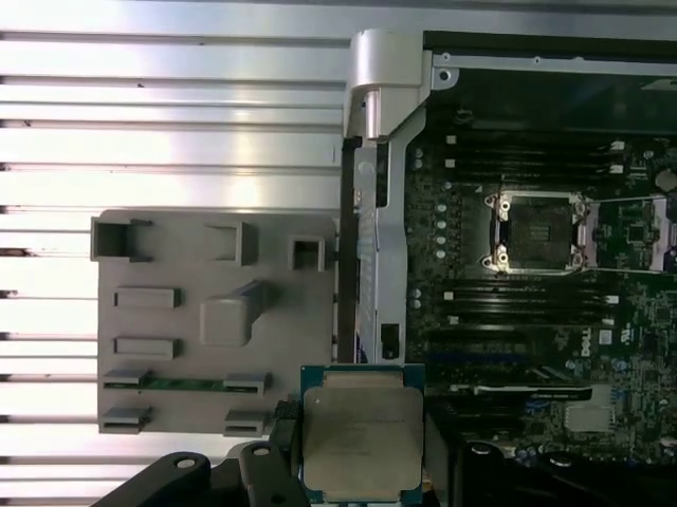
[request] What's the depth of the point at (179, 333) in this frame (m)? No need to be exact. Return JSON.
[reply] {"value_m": 0.39}
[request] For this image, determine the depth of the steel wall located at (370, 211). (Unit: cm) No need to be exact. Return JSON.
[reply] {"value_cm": 26}
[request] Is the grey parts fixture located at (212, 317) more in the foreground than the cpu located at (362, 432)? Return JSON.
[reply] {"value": false}
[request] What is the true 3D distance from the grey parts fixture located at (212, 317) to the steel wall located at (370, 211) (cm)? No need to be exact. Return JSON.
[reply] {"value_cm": 12}
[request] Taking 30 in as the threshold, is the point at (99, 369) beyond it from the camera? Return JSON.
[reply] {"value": false}
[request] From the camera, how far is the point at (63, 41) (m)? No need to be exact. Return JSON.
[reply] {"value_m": 0.38}
